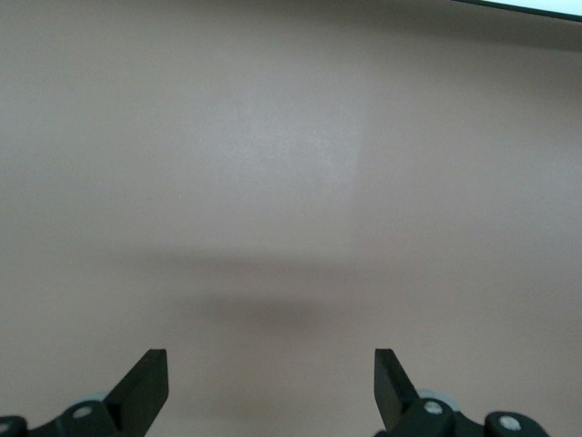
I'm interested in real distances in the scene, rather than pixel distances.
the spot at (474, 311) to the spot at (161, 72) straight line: 64.2 centimetres
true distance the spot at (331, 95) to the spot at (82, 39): 38.5 centimetres
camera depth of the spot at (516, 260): 59.9 centimetres
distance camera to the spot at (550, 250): 60.2 centimetres
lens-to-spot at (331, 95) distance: 55.6 centimetres
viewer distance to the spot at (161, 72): 53.6 centimetres
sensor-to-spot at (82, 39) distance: 52.4 centimetres
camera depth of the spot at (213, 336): 57.1 centimetres
